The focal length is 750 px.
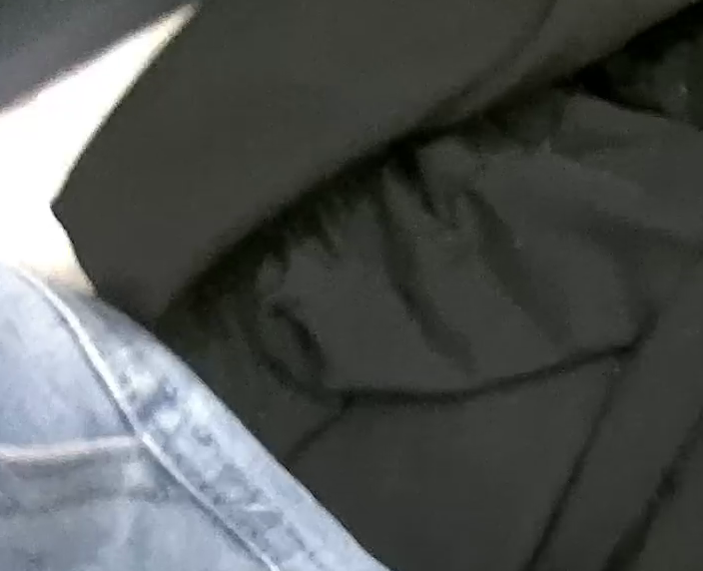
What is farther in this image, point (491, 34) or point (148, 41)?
point (148, 41)

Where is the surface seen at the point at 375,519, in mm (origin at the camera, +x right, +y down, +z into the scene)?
(4, 43, 131)

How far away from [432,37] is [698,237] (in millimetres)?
62

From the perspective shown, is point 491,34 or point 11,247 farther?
point 11,247

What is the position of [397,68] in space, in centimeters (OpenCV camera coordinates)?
(0.8, -3.9, 12.6)

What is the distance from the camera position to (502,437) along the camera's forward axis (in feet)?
0.43

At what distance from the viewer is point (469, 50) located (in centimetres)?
12.6

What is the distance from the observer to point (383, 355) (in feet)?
0.43

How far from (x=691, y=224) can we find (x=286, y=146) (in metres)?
0.08

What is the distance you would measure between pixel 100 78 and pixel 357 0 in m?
0.07

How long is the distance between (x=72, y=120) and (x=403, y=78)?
83 millimetres

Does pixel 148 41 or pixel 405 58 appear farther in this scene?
pixel 148 41

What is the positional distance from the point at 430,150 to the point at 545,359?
0.145 ft

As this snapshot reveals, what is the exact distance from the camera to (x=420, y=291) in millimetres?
133

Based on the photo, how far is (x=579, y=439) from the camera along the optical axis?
13.0 centimetres

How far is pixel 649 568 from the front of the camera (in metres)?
0.12

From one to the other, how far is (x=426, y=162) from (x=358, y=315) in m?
0.03

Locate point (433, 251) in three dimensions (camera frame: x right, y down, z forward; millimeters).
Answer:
(15, -7, 134)

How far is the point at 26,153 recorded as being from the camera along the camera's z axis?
164mm

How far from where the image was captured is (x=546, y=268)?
0.431 feet

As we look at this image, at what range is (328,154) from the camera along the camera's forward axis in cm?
12.9
